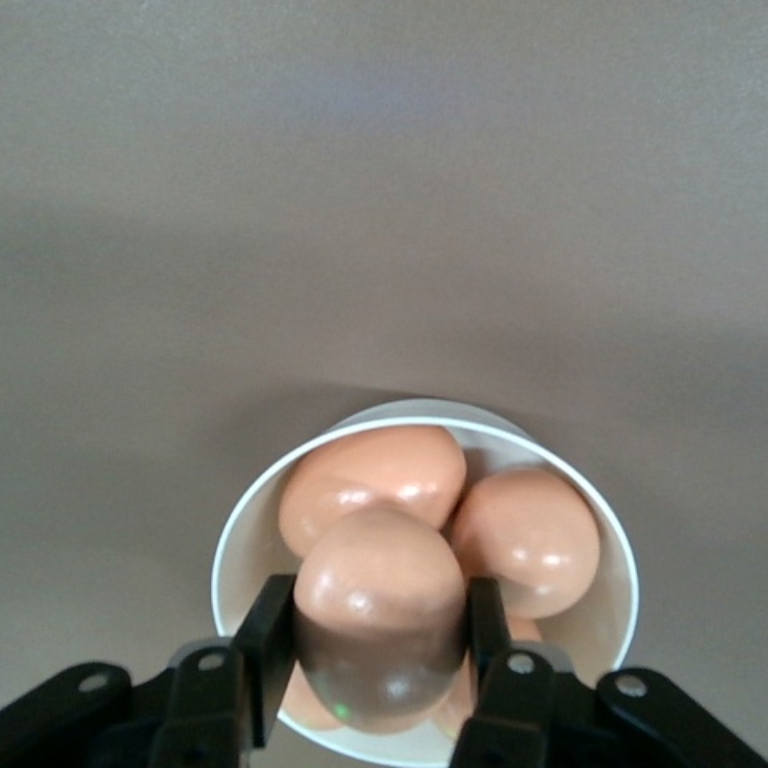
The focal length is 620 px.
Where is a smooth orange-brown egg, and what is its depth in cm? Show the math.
Location: (378, 616)
Opposite edges: (373, 507), (388, 725)
Apparent span = √((388 − 373)² + (725 − 507)²) = 219 px
True span ≈ 4.9 cm
Distance from the camera = focal length × true span ÷ apparent span = 620 × 4.9 ÷ 219 = 13.9 cm
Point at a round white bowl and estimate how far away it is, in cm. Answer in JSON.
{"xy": [615, 544], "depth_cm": 17.6}
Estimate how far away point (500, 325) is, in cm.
19.4
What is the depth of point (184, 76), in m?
0.173
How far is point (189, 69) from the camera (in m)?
0.172
